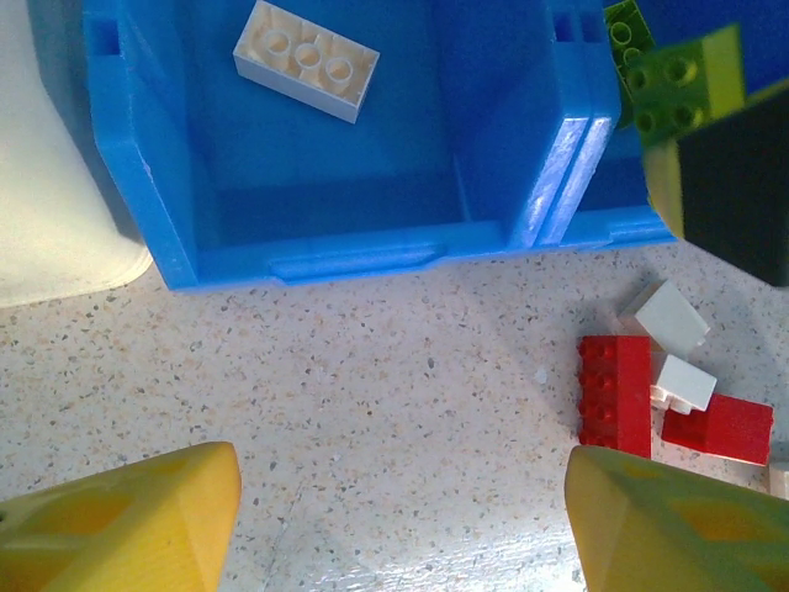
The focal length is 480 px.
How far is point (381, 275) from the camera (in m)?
0.255
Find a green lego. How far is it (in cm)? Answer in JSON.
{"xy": [629, 31], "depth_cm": 26.6}
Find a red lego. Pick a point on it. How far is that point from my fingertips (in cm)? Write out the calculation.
Where the fingertips would meet: at (401, 471), depth ≈ 9.3 cm
Red lego: at (614, 379), depth ≈ 24.2 cm
Forward = object depth - fingertip depth = 24.2 - 9.3 = 14.9 cm
Right of the fingertips ≈ 11.0 cm
Down from the fingertips ≈ 0.8 cm
Straight-line distance = √(forward² + right² + down²) = √(14.9² + 11.0² + 0.8²) = 18.5 cm
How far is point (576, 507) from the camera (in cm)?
8.9
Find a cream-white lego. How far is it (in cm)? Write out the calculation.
Pixel: (284, 52)
Opposite edges: (241, 33), (366, 89)
Span in the image = √((366 - 241)² + (89 - 33)²) = 137 px
Physical span ≈ 6.4 cm
Depth = focal length · physical span / span in the image = 480 · 6.4 / 137 = 22.4 cm
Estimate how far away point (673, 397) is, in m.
0.248
